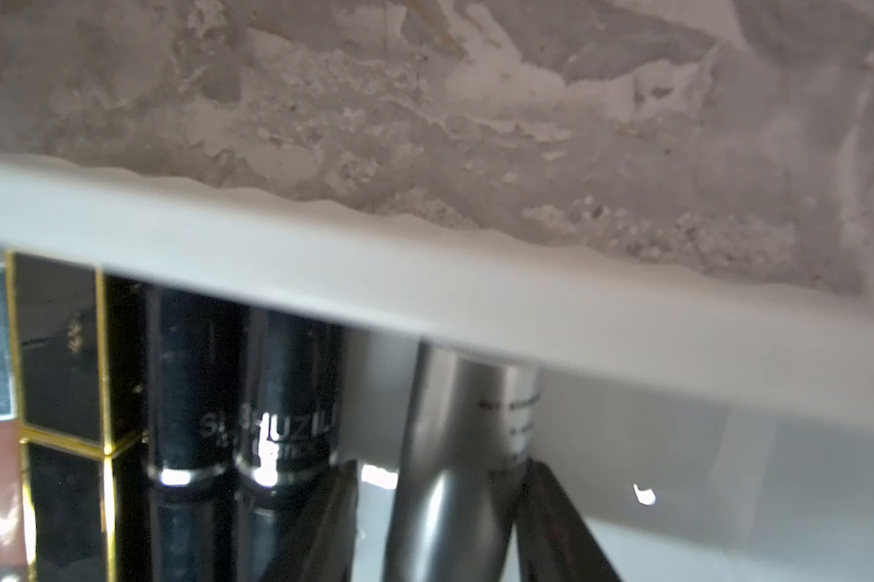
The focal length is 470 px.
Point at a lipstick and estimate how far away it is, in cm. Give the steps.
Location: (197, 323)
Edges: (148, 463), (231, 463)
Size in pixels = 231 - 148 = 83 px
Actual size ≈ 1.6 cm
Distance = focal length * actual size / size in pixels = 470 * 1.6 / 83 = 9.1 cm
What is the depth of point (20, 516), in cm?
10.7
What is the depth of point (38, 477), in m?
0.102
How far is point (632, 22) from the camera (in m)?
0.084
